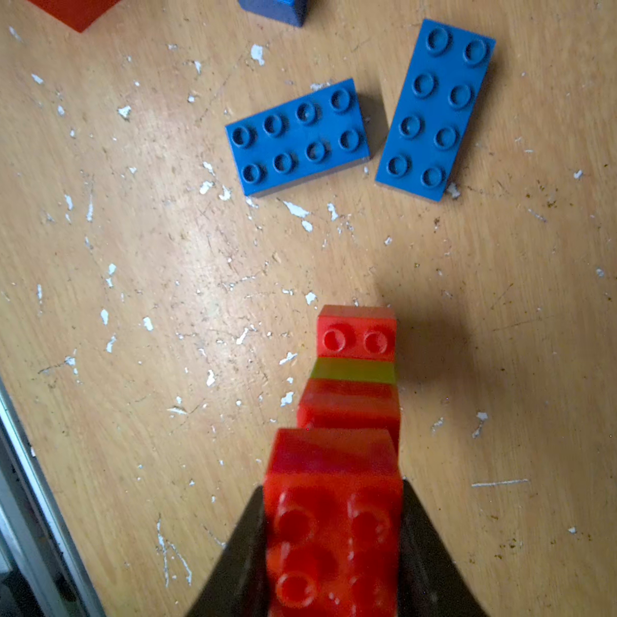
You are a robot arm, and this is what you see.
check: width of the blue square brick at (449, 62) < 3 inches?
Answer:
yes
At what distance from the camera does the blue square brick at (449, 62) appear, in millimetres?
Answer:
Roughly 145 millimetres from the viewpoint.
